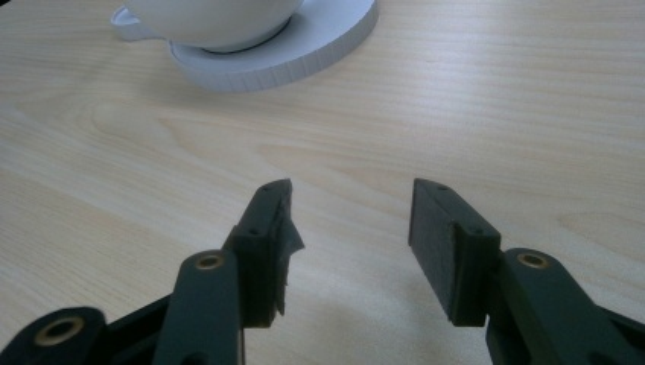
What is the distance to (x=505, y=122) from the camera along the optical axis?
158mm

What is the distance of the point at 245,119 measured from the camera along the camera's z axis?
7.87 inches

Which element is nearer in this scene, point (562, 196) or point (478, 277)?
point (478, 277)

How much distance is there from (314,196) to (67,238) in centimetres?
13.4

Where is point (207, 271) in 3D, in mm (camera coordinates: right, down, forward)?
(-22, 17, 64)

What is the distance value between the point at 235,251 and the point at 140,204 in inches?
5.18

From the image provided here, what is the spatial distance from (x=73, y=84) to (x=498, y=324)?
345 mm

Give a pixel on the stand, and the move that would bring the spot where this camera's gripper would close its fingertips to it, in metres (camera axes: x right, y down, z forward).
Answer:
[305,46], offset (-0.019, -0.093, 0.096)

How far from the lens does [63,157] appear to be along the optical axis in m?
0.218

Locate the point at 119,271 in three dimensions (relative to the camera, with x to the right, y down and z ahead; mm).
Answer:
(-94, 42, 153)

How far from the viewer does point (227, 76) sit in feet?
0.696

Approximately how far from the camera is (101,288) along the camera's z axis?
15.0cm

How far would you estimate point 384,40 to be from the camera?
220mm

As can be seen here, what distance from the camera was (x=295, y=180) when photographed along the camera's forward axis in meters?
0.163

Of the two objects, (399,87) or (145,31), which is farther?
(145,31)

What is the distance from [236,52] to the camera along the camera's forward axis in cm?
22.1

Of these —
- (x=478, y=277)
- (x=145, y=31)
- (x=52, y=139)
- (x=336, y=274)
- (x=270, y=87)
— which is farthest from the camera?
(x=145, y=31)

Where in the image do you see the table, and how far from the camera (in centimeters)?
[457,98], 17.5 centimeters

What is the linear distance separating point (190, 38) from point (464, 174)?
0.577 feet
